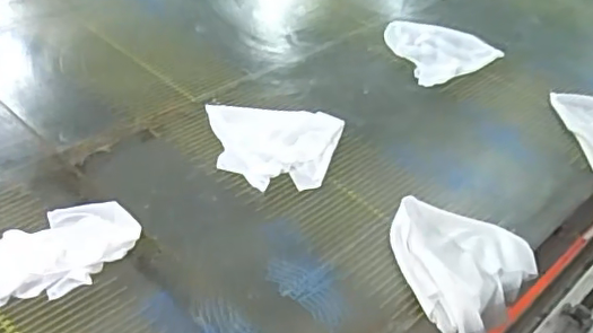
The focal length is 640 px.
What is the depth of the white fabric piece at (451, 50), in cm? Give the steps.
Edges: (383, 39), (504, 55)
Physical span ~ 23.7 cm
Span in the image = sqrt((504 - 383)**2 + (55 - 39)**2) = 122 px
Distance = focal length * physical span / span in the image = 640 * 23.7 / 122 = 124.3 cm
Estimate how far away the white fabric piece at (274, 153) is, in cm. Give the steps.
Edges: (207, 117), (344, 127)
Physical span ~ 21.4 cm
Span in the image = sqrt((344 - 207)**2 + (127 - 117)**2) = 137 px
Distance = focal length * physical span / span in the image = 640 * 21.4 / 137 = 100.0 cm
